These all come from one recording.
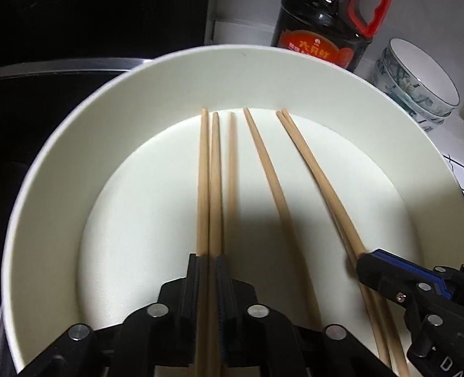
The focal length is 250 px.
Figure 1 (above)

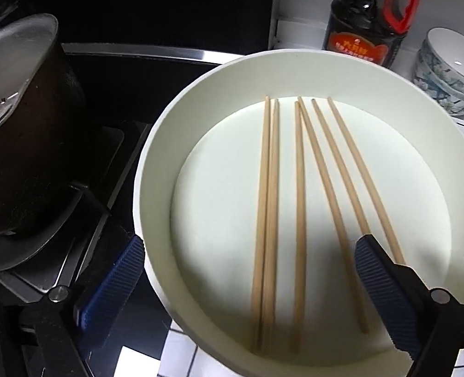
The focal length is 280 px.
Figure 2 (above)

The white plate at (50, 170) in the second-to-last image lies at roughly 10 centimeters from the camera.
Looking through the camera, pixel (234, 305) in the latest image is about 20 centimeters away.
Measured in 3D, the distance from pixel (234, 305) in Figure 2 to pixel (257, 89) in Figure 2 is 20 centimeters.
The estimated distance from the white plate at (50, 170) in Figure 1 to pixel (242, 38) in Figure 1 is 29 centimeters.
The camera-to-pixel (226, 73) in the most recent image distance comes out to 24 centimeters.
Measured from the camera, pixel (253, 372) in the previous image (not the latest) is 11 centimeters away.
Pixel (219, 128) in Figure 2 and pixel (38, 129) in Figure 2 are 17 centimeters apart.
